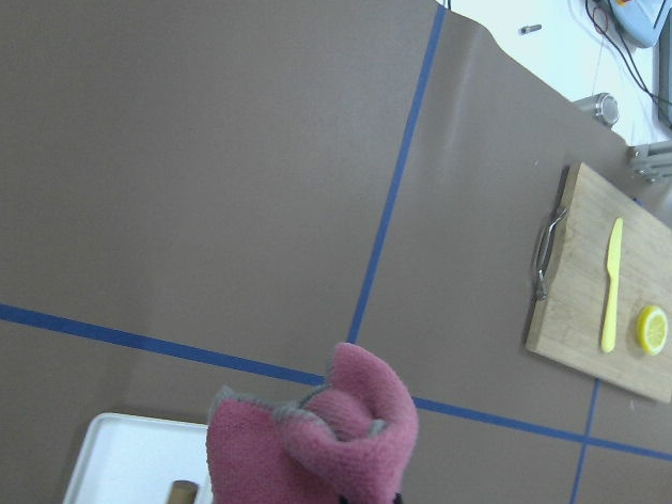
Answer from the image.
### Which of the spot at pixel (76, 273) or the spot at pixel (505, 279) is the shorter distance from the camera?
the spot at pixel (76, 273)

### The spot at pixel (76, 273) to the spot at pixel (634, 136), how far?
91.8 cm

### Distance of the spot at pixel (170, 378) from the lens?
38.1 cm

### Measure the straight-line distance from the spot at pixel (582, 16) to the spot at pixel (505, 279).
52.2 cm

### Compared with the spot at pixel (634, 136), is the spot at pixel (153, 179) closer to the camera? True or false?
true

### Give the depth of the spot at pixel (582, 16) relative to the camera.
80.9 cm

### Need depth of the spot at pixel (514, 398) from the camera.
57.8 cm

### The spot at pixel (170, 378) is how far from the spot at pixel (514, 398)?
39.6 cm

